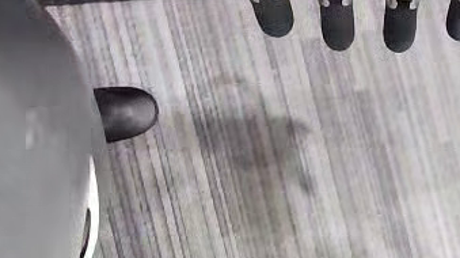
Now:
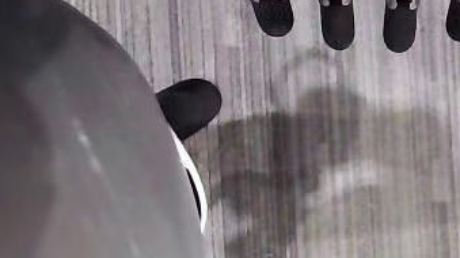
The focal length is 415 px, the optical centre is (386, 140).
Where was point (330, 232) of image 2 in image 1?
[423, 188]
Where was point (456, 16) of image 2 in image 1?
on the gripper
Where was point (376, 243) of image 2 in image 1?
out of view
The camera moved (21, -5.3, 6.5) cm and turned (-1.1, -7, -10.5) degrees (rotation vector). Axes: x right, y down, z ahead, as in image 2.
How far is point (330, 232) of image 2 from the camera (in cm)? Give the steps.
Match in image 1: (423, 188)
Lens distortion: small
Corrected for the turn = (423, 188) rotated by (1.1, 7, 10.5) degrees = (466, 191)
Shift in x = 466 - 330 = 136 px
Pixels from centre = 466 - 386 = 80 px
Depth = (focal length · move right - pixels from centre · move ahead) / shift = (415 · 21 - 80 · 6.5) / 136 = (8715 - 520) / 136 = 8195 / 136 = 60.3 cm
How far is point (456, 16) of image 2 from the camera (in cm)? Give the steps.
Match in image 1: it moves with the camera, so can't triangulate
Depth ≈ 15.7 cm
